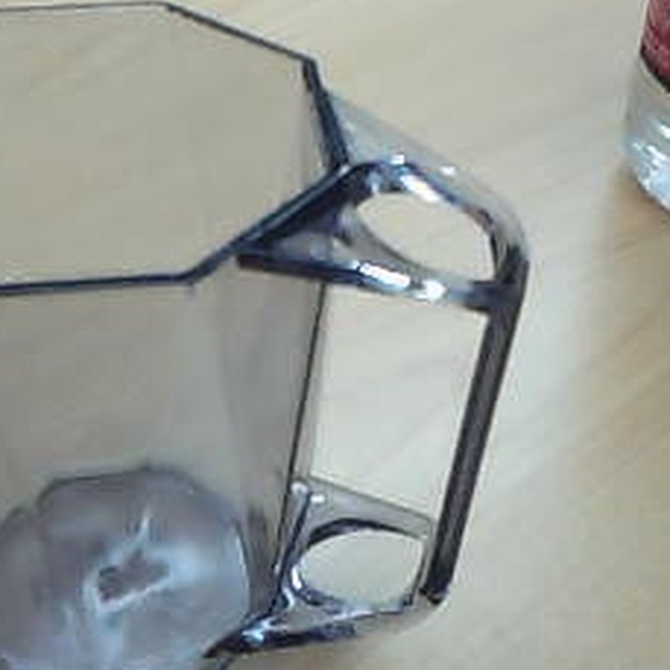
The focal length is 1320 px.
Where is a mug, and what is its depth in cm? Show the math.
Position in the image: (71, 223)
Endpoints: (59, 7), (317, 638)
Size in pixels = √((317 − 59)² + (638 − 7)²) = 682 px
Real size ≈ 11.7 cm
Depth = focal length × real size ÷ size in pixels = 1320 × 11.7 ÷ 682 = 22.6 cm
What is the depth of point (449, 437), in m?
0.288
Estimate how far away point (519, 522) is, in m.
0.269
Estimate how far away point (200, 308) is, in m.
0.174
